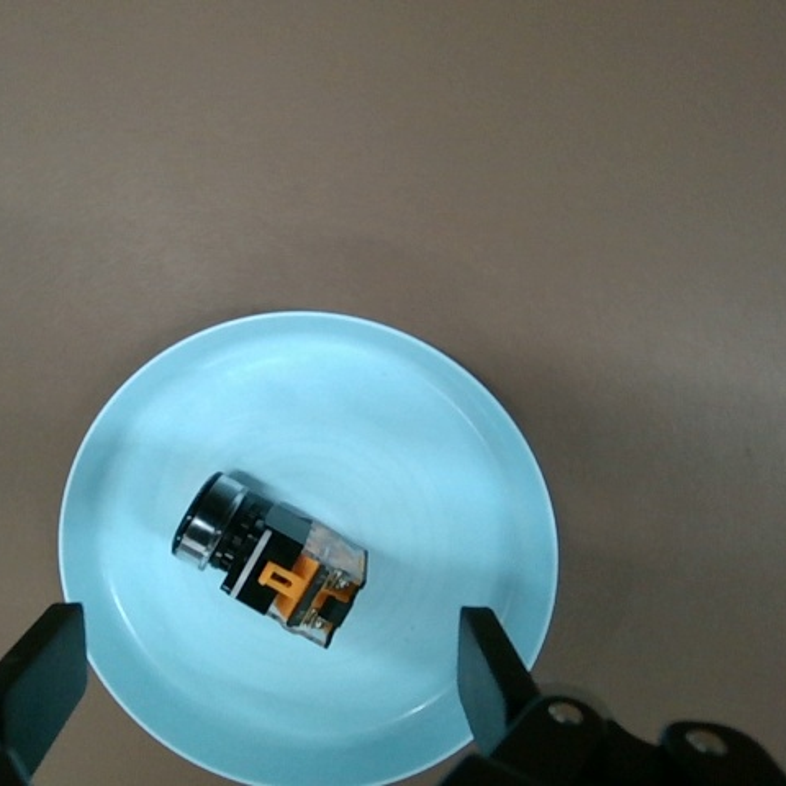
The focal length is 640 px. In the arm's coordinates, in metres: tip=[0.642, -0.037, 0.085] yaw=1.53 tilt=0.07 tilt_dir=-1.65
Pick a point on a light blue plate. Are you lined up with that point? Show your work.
Light blue plate: pixel (356, 424)
Going straight down, the gripper lands at: (293, 566)
Error right in the picture ≈ 0.021 m
Error up in the picture ≈ 0.046 m
Picture right, in the arm's axes = (cos(yaw), sin(yaw)) = (cos(1.53), sin(1.53)) = (0.041, 0.999)
Picture up, in the arm's axes = (-sin(yaw), cos(yaw)) = (-0.999, 0.041)
Move = error right × picture right + error up × picture up = 0.021 × (0.041, 0.999) + 0.046 × (-0.999, 0.041) = (-0.045, 0.023) m
New position = tip + move = (0.642, -0.037) + (-0.045, 0.023) = (0.597, -0.014) m
Length of the move = √((-0.045)² + 0.023²) = 0.051 m
Lined up (within 0.02 m)? 0.051 ≥ 0.02, so no
